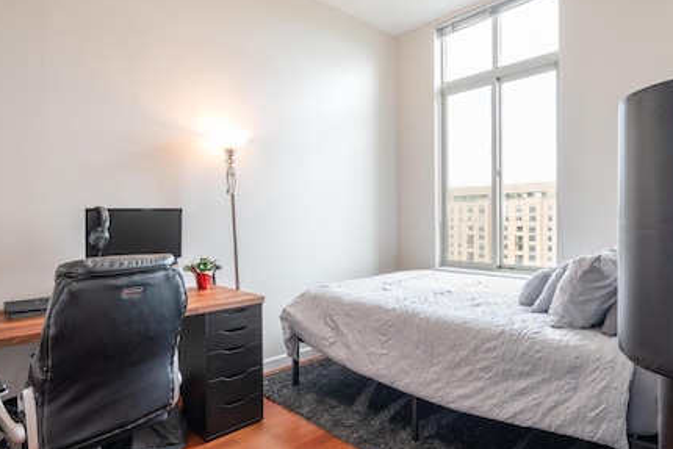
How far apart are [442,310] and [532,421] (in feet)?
2.29

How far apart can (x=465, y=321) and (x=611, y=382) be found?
2.19 ft

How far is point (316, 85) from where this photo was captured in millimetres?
3687

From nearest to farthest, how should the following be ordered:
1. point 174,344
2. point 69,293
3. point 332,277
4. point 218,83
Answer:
point 69,293 → point 174,344 → point 218,83 → point 332,277

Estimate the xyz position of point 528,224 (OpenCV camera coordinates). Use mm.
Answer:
(1672, -6, 3600)

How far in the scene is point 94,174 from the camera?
8.08 feet

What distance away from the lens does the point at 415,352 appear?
2317 millimetres

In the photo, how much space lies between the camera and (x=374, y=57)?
424 centimetres

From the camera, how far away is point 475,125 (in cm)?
400

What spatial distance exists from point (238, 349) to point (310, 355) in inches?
50.4

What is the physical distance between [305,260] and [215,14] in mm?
2097

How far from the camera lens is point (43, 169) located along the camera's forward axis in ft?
7.45

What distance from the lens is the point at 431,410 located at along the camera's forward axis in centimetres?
262

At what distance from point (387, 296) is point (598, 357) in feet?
4.20

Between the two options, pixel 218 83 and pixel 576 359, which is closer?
pixel 576 359

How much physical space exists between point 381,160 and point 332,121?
0.77m

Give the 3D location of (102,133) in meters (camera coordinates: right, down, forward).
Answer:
(-1.46, -0.57, 2.49)

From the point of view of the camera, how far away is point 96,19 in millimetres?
2445

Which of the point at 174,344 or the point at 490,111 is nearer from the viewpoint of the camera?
the point at 174,344

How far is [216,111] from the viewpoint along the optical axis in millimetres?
3015

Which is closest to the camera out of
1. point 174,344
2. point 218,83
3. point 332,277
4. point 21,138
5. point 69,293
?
point 69,293

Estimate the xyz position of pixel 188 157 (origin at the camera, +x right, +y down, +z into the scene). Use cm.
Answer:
(-106, -48, 288)

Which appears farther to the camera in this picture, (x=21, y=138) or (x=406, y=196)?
(x=406, y=196)
